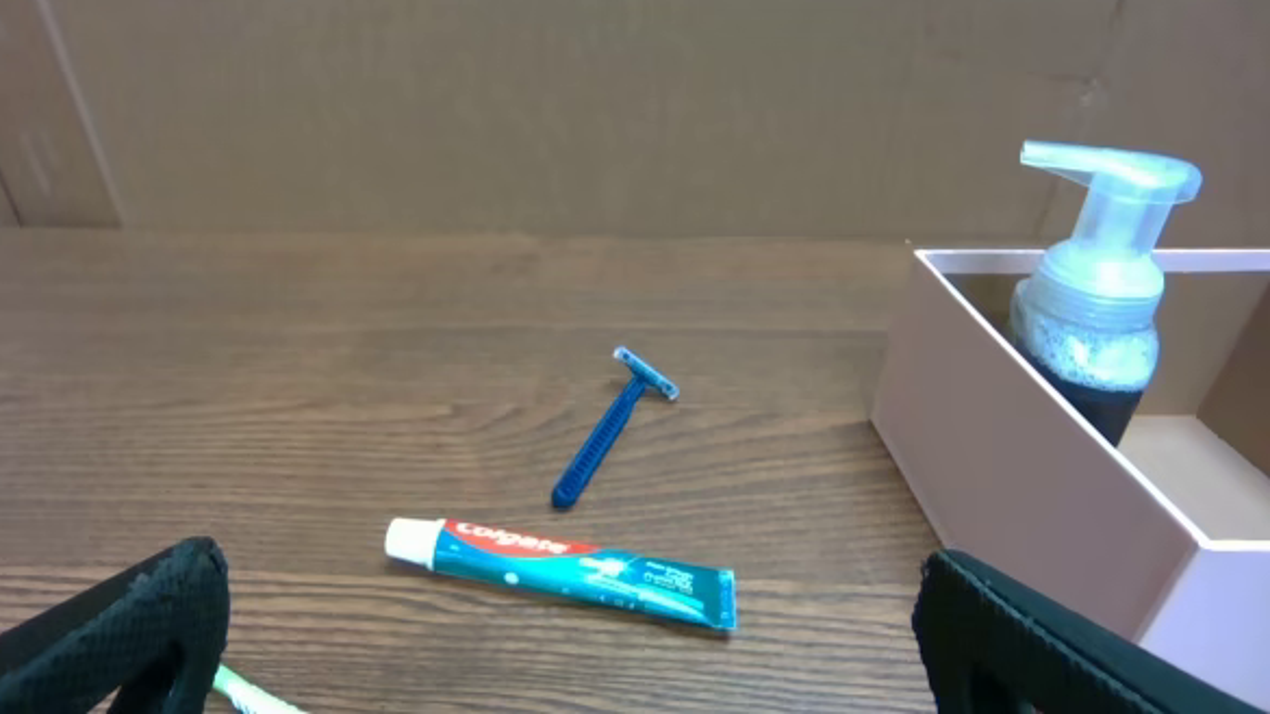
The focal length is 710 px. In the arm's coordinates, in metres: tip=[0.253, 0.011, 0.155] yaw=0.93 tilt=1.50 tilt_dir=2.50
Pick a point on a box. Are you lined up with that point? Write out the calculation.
Box: pixel (1127, 528)
Where the gripper would land if lowered vertically: below the picture
Error right in the picture: about 0.163 m
Error up in the picture: about 0.081 m
Picture right, in the arm's axes = (cos(yaw), sin(yaw)) = (cos(0.93), sin(0.93)) = (0.598, 0.802)
Picture up, in the arm's axes = (-sin(yaw), cos(yaw)) = (-0.802, 0.598)
Move = error right * picture right + error up * picture up = 0.163 * (0.598, 0.802) + 0.081 * (-0.802, 0.598) = (0.033, 0.179) m
New position = tip + move = (0.253, 0.011) + (0.033, 0.179) = (0.286, 0.190) m
Length of the move = sqrt(0.033^2 + 0.179^2) = 0.182 m
Lined up (within 0.02 m)? 0.182 >= 0.02, so no
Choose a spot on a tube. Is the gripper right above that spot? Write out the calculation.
Tube: pixel (621, 580)
Where the gripper would land if lowered vertically: below the picture
Error right in the picture: about 0.020 m
Error up in the picture: about 0.124 m
Picture right, in the arm's axes = (cos(yaw), sin(yaw)) = (cos(0.93), sin(0.93)) = (0.598, 0.802)
Picture up, in the arm's axes = (-sin(yaw), cos(yaw)) = (-0.802, 0.598)
Move = error right * picture right + error up * picture up = 0.020 * (0.598, 0.802) + 0.124 * (-0.802, 0.598) = (-0.087, 0.090) m
New position = tip + move = (0.253, 0.011) + (-0.087, 0.090) = (0.166, 0.101) m
Length of the move = sqrt((-0.087)^2 + 0.090^2) = 0.125 m
Lined up (within 0.02 m)? 0.125 >= 0.02, so no
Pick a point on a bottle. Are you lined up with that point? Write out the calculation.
Bottle: pixel (1084, 304)
Where the gripper would land if lowered vertically: below the picture
Error right in the picture: about 0.191 m
Error up in the picture: about 0.166 m
Picture right, in the arm's axes = (cos(yaw), sin(yaw)) = (cos(0.93), sin(0.93)) = (0.598, 0.802)
Picture up, in the arm's axes = (-sin(yaw), cos(yaw)) = (-0.802, 0.598)
Move = error right * picture right + error up * picture up = 0.191 * (0.598, 0.802) + 0.166 * (-0.802, 0.598) = (-0.019, 0.252) m
New position = tip + move = (0.253, 0.011) + (-0.019, 0.252) = (0.234, 0.263) m
Length of the move = sqrt((-0.019)^2 + 0.252^2) = 0.253 m
Lined up (within 0.02 m)? 0.253 >= 0.02, so no
